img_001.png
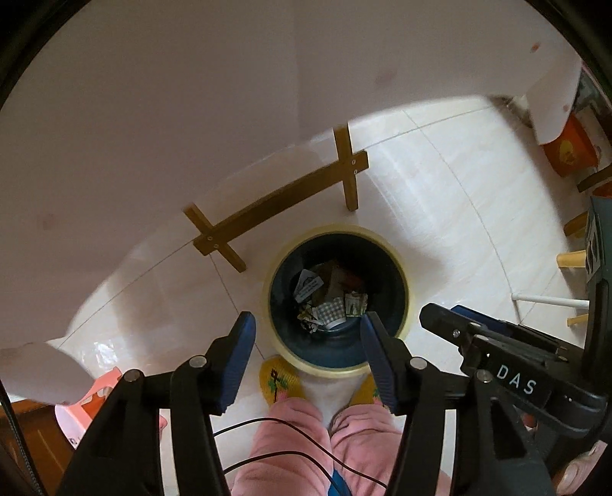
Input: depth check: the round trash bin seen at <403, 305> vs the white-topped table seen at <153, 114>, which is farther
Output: round trash bin
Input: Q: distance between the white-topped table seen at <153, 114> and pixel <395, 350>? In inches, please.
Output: 4.7
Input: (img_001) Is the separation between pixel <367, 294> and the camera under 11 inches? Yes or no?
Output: no
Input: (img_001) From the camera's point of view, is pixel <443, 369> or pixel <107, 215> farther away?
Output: pixel <443, 369>
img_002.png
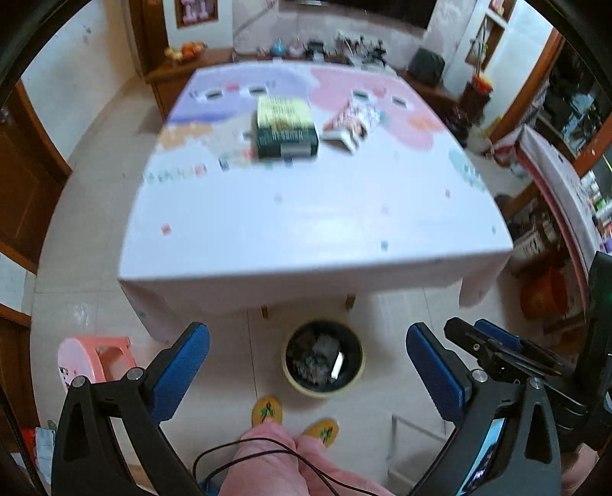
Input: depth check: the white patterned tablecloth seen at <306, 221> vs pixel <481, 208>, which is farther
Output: pixel <481, 208>
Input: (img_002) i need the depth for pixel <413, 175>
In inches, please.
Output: 14.1
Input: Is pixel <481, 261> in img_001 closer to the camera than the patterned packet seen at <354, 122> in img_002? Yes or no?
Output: no
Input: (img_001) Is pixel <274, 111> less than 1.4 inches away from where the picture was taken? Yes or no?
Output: no
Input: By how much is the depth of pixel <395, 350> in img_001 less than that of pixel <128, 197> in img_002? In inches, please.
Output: 36.7
